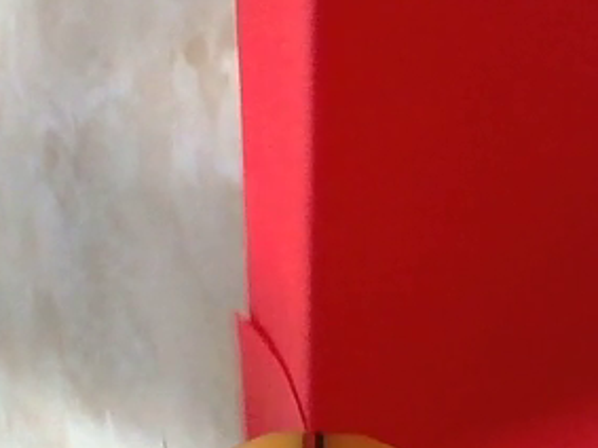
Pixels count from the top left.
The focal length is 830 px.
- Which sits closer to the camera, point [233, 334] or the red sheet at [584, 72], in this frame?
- Point [233, 334] and the red sheet at [584, 72] differ in depth, and the closer of them is the red sheet at [584, 72].
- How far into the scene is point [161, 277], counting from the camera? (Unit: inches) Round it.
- Seen from the camera, point [161, 277] lies at a depth of 9 in.
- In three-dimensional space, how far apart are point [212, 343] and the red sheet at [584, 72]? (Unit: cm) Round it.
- A string stretched from point [212, 343] to the red sheet at [584, 72] would measure 13 cm.
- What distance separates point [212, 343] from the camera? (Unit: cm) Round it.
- Point [212, 343] has a depth from the camera of 20 cm.
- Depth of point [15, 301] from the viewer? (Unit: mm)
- The range from the camera to point [15, 301] is 310 mm.
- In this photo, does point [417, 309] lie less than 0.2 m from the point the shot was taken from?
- yes
